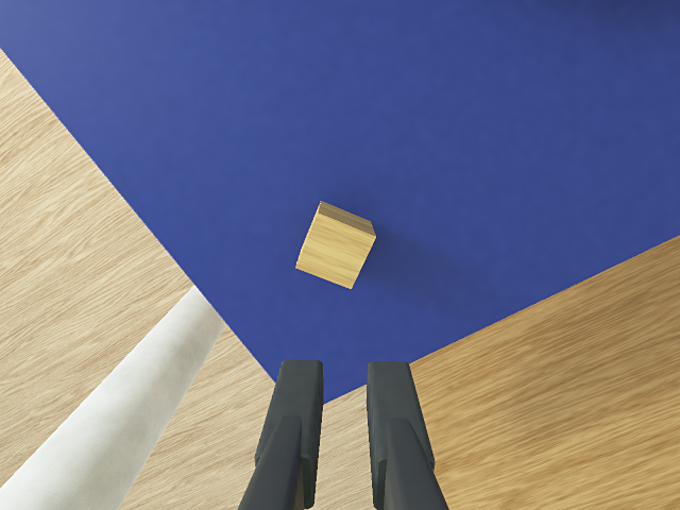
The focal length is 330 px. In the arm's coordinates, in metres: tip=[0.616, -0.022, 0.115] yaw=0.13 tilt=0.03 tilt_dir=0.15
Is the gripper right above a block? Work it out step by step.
Block: at (336, 245)
Spot straight below the gripper: (341, 269)
Gap right in the picture ≈ -0.002 m
Gap up in the picture ≈ 0.012 m
Picture right, in the arm's axes = (cos(yaw), sin(yaw)) = (cos(0.13), sin(0.13)) = (0.992, 0.130)
Picture up, in the arm's axes = (-sin(yaw), cos(yaw)) = (-0.130, 0.992)
Move = gap right * picture right + gap up * picture up = -0.002 * (0.992, 0.130) + 0.012 * (-0.130, 0.992) = (-0.004, 0.012) m
Target = tip + move = (0.616, -0.022) + (-0.004, 0.012) = (0.612, -0.010) m
Distance to move = sqrt((-0.004)^2 + 0.012^2) = 0.013 m
Lined up (within 0.02 m)? 0.013 < 0.02, so yes
